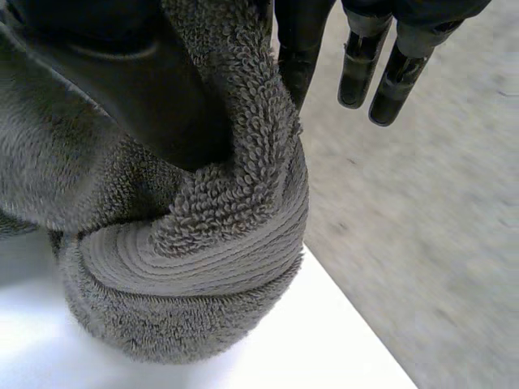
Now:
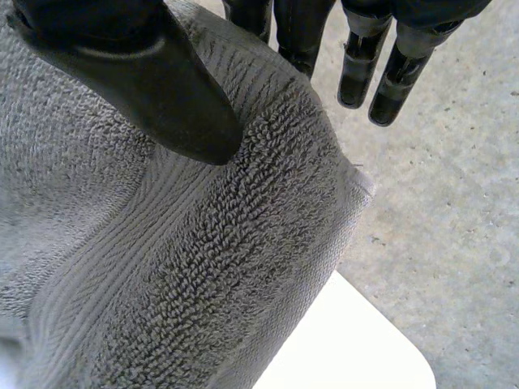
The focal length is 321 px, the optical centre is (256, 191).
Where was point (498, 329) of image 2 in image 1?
out of view
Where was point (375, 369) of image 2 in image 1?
out of view
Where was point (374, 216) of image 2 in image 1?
[443, 284]
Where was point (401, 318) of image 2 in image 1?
out of view
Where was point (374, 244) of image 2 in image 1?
[439, 320]
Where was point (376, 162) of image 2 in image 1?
[454, 215]
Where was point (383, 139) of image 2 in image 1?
[467, 188]
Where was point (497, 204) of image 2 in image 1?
out of view
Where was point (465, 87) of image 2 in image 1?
out of view
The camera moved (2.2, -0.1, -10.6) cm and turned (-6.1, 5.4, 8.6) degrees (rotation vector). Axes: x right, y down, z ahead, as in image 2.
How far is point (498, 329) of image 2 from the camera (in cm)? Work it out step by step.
Match in image 1: out of view, so can't triangulate
Depth by eye: about 56.4 cm
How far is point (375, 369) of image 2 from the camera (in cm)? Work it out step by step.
Match in image 1: out of view, so can't triangulate
Depth by eye: about 52.5 cm
